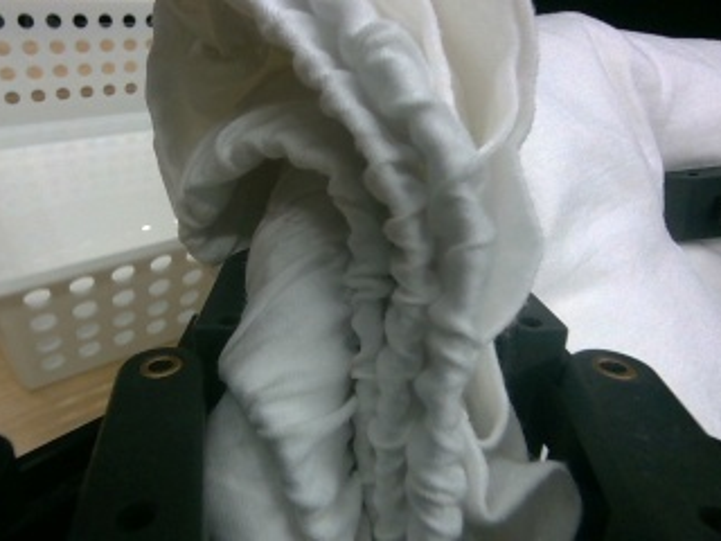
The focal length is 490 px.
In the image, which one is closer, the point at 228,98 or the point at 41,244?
the point at 228,98

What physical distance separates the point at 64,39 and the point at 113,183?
9.1 centimetres

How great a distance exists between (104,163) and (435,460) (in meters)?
0.31

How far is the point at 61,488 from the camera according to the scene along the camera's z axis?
6.2 centimetres

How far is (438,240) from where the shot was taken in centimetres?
6.3

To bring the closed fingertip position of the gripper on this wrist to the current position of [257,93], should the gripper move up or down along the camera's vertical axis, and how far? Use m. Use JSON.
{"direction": "up", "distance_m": 0.036}

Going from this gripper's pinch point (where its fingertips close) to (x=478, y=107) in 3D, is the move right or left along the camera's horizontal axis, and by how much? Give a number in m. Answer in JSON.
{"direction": "right", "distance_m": 0.018}

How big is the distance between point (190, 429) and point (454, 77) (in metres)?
0.06

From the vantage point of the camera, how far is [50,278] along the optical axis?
0.15m

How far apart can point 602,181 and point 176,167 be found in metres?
0.12

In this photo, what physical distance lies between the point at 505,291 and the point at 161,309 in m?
0.17

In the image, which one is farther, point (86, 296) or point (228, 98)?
point (86, 296)

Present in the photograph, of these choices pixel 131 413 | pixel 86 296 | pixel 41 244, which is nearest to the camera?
pixel 131 413

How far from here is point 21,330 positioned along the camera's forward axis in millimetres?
162

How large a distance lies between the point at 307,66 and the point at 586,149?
115mm

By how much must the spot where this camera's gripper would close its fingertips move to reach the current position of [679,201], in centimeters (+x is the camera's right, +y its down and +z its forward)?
(10.7, -3.0, 5.9)

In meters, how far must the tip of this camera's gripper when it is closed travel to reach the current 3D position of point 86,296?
0.11

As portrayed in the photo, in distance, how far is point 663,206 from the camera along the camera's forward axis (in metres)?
0.17

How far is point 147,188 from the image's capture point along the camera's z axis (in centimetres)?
30.2

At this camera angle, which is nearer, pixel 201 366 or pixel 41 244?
pixel 201 366

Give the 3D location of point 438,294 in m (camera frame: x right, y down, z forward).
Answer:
(0.010, 0.003, 0.064)

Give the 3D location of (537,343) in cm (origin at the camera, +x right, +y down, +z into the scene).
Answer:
(2.7, 1.1, 7.7)

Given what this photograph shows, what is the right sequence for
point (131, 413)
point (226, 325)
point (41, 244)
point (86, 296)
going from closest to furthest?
point (131, 413) → point (226, 325) → point (86, 296) → point (41, 244)

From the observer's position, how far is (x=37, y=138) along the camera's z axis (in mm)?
298

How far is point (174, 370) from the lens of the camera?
7.0 cm

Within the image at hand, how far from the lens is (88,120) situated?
1.055 feet

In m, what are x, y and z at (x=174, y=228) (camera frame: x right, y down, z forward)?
(-0.113, -0.025, 0.288)
